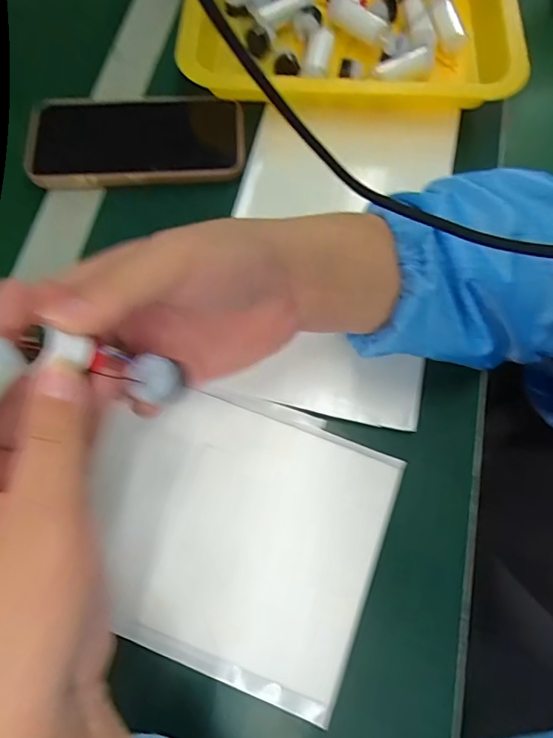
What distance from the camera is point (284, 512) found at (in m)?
0.308

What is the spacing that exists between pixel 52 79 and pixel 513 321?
1333 millimetres

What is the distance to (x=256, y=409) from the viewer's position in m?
0.322

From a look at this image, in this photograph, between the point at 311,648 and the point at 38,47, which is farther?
the point at 38,47

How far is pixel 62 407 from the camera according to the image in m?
0.184

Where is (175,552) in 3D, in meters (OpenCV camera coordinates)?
(-0.058, 0.106, 0.292)

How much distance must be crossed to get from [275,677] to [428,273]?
0.231 meters

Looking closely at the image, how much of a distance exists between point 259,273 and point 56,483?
4.94 inches

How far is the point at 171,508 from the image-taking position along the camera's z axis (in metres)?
0.297

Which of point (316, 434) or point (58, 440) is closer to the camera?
point (58, 440)

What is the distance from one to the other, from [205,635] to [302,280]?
201 mm

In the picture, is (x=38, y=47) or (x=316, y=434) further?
(x=38, y=47)

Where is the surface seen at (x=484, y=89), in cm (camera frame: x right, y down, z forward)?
(15.0, -20.2, 36.5)

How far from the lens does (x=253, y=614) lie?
0.287 metres

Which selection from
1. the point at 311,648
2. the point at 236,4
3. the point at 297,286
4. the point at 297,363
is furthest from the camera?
the point at 236,4

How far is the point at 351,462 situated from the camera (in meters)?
0.313

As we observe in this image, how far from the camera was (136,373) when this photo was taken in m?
0.221

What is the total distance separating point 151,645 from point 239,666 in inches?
1.98

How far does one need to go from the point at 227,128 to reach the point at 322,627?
375 mm

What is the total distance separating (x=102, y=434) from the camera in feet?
0.953

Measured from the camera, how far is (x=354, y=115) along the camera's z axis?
14.92 inches

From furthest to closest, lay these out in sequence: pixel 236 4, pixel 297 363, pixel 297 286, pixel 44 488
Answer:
pixel 236 4 > pixel 297 363 > pixel 297 286 > pixel 44 488

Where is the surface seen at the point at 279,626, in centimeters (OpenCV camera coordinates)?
(0.2, 14.6, 28.6)
